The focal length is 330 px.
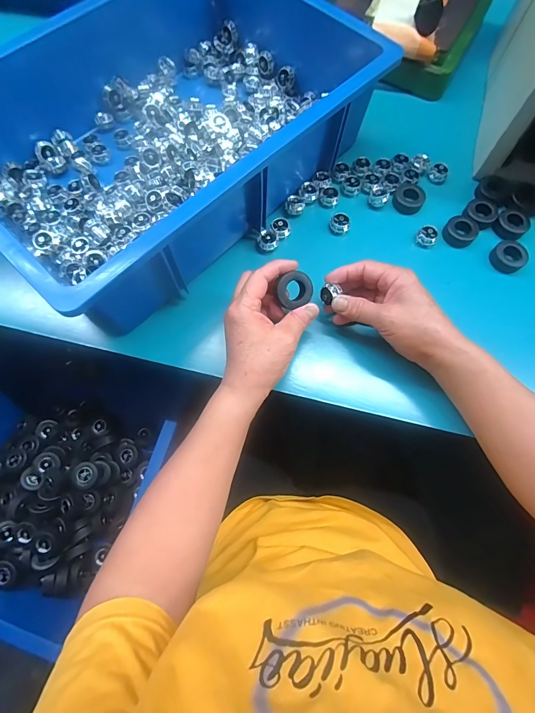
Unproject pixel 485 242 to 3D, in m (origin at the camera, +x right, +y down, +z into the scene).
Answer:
(0.275, -0.143, 0.420)

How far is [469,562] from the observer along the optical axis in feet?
1.529

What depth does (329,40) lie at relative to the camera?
1.363 feet

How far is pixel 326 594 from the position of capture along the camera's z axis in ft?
0.859

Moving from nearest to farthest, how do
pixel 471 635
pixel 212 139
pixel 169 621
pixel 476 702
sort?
pixel 476 702, pixel 471 635, pixel 169 621, pixel 212 139

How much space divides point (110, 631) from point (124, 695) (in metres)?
0.042

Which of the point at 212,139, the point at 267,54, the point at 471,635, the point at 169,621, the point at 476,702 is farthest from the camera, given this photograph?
the point at 267,54

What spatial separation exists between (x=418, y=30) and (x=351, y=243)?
322 mm

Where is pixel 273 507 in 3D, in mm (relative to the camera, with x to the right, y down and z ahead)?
(7, 195, 432)

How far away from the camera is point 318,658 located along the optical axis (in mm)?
205

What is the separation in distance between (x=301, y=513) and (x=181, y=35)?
70.1 cm

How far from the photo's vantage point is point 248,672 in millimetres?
197

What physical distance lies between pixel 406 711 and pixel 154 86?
26.72 inches

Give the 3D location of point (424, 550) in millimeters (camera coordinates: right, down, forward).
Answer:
(231, 286, 491)

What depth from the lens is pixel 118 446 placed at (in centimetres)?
55.3

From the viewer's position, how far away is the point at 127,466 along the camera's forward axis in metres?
0.536

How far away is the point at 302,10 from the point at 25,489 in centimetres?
75.5

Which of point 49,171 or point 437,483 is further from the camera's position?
point 437,483

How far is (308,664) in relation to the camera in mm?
202

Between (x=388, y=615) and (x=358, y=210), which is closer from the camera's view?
(x=388, y=615)

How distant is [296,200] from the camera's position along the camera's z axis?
41.9 centimetres

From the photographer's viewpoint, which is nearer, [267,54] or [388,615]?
[388,615]

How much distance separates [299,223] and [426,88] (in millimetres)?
316
